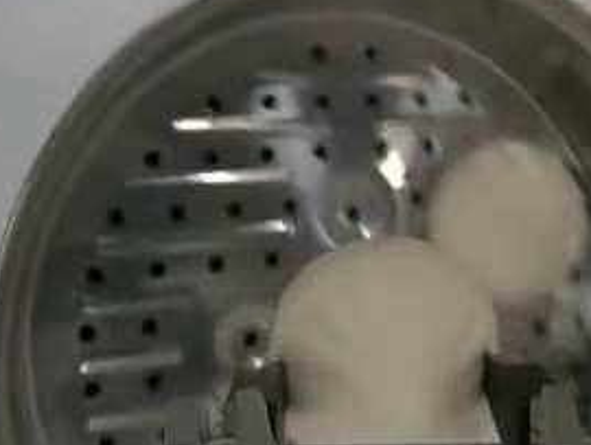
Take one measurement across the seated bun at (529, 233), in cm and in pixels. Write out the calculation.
True size ≈ 7.2 cm
Opposite edges: (457, 161), (570, 274)
Apparent size = sqrt((570 - 457)^2 + (274 - 161)^2) = 160 px
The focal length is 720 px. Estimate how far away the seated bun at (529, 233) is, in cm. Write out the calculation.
Depth = focal length * true size / apparent size = 720 * 7.2 / 160 = 32.4 cm
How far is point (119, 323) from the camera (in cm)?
29.6
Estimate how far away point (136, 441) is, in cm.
29.7
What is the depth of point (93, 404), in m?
0.291
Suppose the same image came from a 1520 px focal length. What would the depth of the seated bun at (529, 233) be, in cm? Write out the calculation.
Depth = focal length * true size / apparent size = 1520 * 7.2 / 160 = 68.4 cm
